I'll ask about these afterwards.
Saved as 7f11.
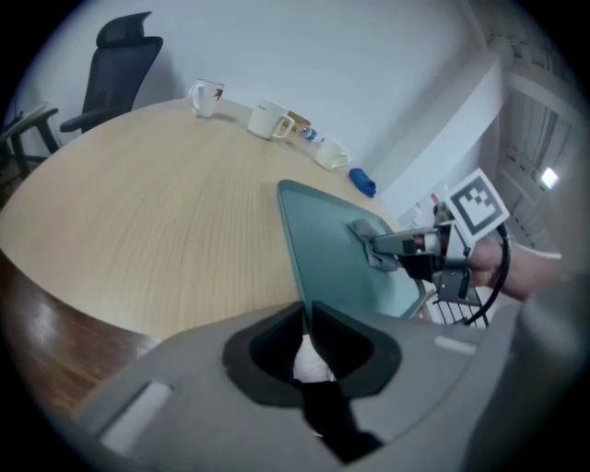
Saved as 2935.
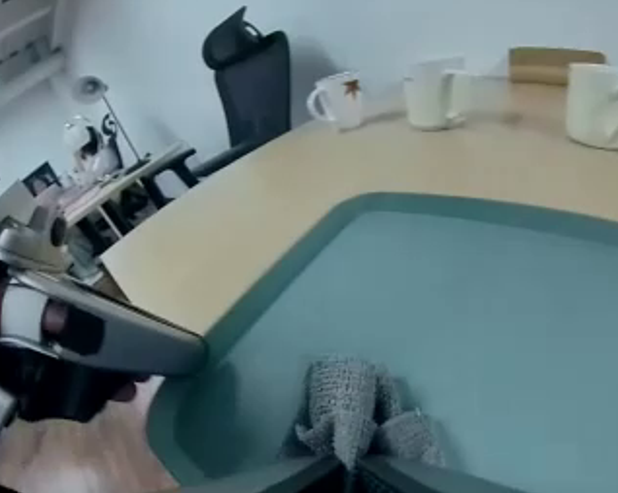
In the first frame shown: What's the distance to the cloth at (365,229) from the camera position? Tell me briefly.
Maybe 9.2 inches.
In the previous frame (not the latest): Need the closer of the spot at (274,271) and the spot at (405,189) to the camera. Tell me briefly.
That's the spot at (274,271).
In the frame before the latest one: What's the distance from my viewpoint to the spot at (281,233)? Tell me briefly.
6.1 inches or so.
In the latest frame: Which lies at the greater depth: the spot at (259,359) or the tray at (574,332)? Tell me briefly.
The spot at (259,359) is further.
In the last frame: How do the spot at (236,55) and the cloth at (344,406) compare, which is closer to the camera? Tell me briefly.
The cloth at (344,406) is nearer.
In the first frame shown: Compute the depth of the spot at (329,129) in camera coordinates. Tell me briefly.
It's roughly 31.3 inches from the lens.
